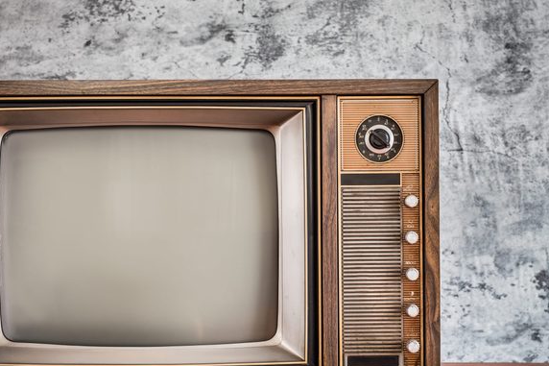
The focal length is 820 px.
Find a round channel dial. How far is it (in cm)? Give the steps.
Position in the image: (379, 138)
Endpoints: (372, 161), (386, 116)
Apparent size = sqrt((386 - 372)^2 + (161 - 116)^2) = 47 px
True size: about 5.7 cm
Depth = focal length * true size / apparent size = 820 * 5.7 / 47 = 99.4 cm
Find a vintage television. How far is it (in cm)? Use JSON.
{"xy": [183, 241], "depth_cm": 103.0}
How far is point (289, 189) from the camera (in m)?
1.023
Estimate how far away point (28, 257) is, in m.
1.027
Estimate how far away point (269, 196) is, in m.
1.039
